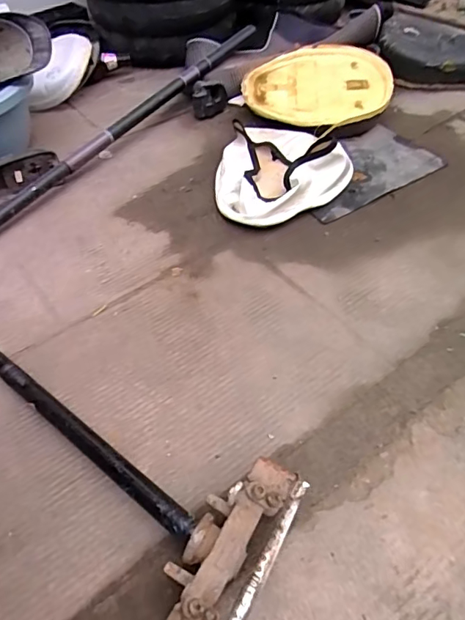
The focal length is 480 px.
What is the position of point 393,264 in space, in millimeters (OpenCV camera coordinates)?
(246, -69, 738)

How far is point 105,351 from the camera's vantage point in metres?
0.647

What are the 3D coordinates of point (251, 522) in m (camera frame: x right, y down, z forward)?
(0.017, 0.194, 0.439)

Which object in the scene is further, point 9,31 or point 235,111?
point 235,111

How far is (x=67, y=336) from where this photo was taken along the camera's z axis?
66.7 centimetres

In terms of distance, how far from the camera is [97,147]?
2.989 feet

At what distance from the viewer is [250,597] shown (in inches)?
16.25

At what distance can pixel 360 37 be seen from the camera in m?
1.100

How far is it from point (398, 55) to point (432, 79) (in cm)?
9.4

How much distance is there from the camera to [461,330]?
0.648 meters

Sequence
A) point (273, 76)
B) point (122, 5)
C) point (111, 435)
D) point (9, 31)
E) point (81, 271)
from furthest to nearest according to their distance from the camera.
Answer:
point (122, 5), point (273, 76), point (9, 31), point (81, 271), point (111, 435)

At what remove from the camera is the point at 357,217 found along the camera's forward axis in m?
0.821

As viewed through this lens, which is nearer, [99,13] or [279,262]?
[279,262]

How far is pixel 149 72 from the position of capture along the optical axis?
3.933 feet

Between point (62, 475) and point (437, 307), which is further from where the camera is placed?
point (437, 307)

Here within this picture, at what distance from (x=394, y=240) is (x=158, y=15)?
2.734ft

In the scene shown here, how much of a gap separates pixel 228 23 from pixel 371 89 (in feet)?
1.727

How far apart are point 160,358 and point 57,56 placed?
0.778 m

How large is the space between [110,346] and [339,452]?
1.068 ft

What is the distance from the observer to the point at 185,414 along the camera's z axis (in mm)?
581

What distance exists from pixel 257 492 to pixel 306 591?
112 millimetres

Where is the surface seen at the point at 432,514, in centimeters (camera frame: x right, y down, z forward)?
(20.6, 21.0, 49.6)

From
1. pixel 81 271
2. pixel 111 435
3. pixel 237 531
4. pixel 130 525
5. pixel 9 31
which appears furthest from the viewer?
pixel 9 31
